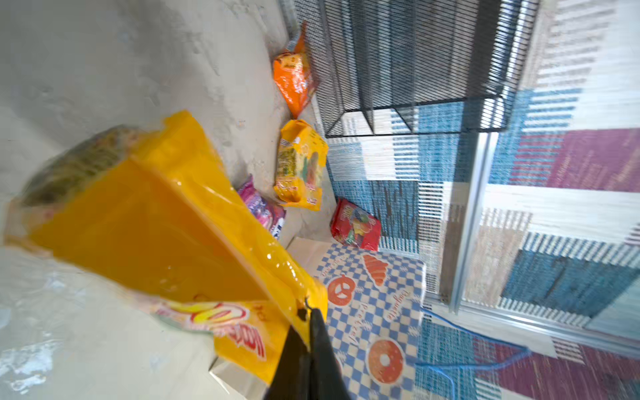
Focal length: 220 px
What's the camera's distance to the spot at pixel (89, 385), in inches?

8.6in

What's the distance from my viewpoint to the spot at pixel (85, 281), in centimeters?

21.4cm

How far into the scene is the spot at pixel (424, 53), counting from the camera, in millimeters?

440mm

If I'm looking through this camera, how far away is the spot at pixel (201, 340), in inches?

12.8in

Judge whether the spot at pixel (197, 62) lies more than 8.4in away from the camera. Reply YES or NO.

YES

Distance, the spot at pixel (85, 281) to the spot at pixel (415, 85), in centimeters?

60.0cm

